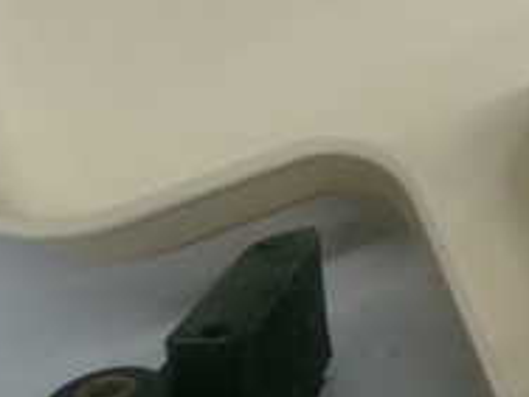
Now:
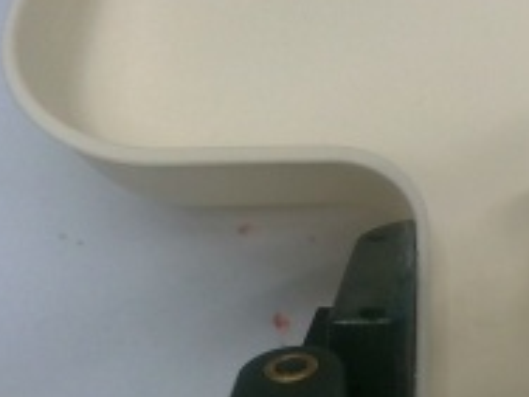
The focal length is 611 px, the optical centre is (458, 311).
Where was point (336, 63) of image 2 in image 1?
out of view
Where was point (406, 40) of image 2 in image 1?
out of view
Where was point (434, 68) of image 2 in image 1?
out of view
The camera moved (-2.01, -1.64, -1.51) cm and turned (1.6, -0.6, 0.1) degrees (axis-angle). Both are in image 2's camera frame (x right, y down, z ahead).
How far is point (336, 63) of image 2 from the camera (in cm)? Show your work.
Match in image 1: out of view, so can't triangulate
Estimated depth ≈ 12.3 cm
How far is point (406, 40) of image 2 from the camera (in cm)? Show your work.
Match in image 1: out of view, so can't triangulate
Estimated depth ≈ 12.6 cm
